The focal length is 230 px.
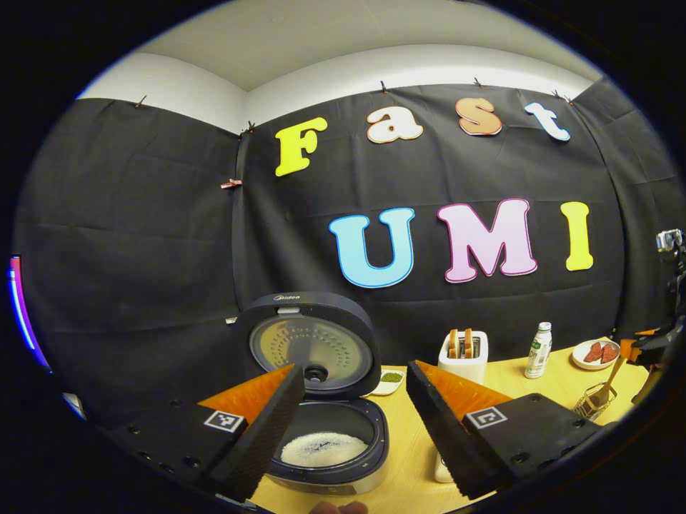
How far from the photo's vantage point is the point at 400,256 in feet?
2.626

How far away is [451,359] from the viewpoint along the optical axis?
0.461 m

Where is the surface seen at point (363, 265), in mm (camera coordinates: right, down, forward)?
(76, 35, 845)

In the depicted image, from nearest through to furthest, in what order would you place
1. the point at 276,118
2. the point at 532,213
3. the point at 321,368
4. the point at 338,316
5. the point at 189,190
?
1. the point at 338,316
2. the point at 321,368
3. the point at 532,213
4. the point at 189,190
5. the point at 276,118

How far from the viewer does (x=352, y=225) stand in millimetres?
862

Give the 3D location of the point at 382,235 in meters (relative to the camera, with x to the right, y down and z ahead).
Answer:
(0.146, -0.091, 0.827)

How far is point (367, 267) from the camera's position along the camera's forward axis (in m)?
0.840

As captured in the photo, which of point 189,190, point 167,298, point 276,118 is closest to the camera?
point 167,298

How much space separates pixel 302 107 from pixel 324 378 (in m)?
1.322

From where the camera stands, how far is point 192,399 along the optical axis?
0.613m

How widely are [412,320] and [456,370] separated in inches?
13.54

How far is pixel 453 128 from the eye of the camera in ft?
2.327

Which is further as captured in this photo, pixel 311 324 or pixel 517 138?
pixel 517 138

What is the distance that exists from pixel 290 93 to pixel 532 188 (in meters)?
1.380

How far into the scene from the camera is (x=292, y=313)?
11.75 inches

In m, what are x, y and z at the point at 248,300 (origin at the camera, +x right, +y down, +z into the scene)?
(-0.450, 0.234, 0.999)

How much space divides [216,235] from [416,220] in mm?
864

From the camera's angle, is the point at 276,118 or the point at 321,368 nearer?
the point at 321,368

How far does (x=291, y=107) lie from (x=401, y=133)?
0.668 metres

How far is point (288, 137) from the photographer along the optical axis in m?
0.964

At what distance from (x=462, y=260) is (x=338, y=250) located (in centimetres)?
46.6

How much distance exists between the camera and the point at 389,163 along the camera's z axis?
82.2 cm

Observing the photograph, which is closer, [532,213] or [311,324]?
[311,324]
